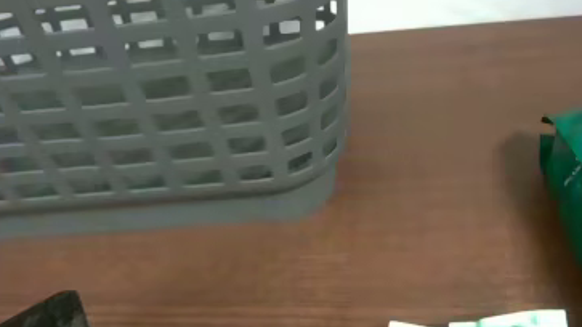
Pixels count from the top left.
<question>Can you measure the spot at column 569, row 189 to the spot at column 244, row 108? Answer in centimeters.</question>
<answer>19.7 cm</answer>
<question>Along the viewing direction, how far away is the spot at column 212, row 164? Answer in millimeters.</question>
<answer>331 mm</answer>
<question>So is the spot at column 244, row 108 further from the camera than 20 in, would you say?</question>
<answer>no</answer>
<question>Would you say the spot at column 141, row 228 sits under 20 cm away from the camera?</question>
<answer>no</answer>
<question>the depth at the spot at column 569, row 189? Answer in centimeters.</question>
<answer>28.7 cm</answer>
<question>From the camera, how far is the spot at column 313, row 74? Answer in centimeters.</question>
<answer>29.5 cm</answer>
